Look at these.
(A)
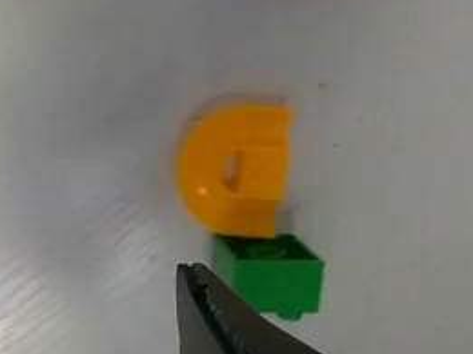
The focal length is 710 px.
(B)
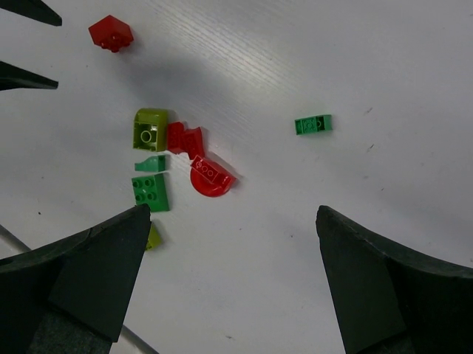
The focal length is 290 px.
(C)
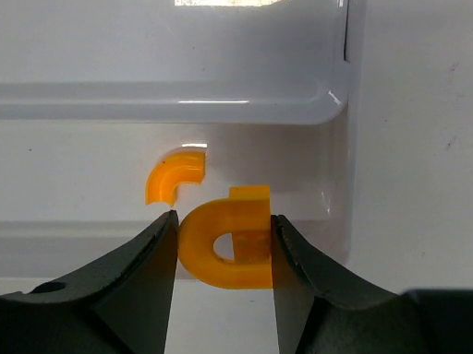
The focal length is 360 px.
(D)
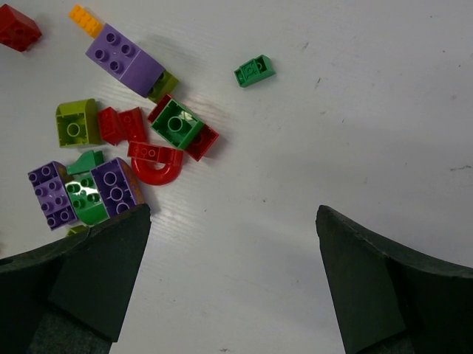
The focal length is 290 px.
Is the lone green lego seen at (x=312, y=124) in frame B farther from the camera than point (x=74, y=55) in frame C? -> yes
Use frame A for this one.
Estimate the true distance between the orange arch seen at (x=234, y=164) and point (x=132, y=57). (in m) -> 0.053 m
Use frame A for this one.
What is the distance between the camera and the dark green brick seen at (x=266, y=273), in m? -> 0.245 m
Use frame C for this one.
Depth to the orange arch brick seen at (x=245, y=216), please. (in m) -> 0.138 m
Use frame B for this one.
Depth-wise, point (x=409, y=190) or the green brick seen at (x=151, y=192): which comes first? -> point (x=409, y=190)
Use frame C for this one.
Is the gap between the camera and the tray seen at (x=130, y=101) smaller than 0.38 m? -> yes
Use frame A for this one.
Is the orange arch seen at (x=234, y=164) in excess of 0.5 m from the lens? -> no
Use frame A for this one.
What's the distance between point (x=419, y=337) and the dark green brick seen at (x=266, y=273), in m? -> 0.090 m
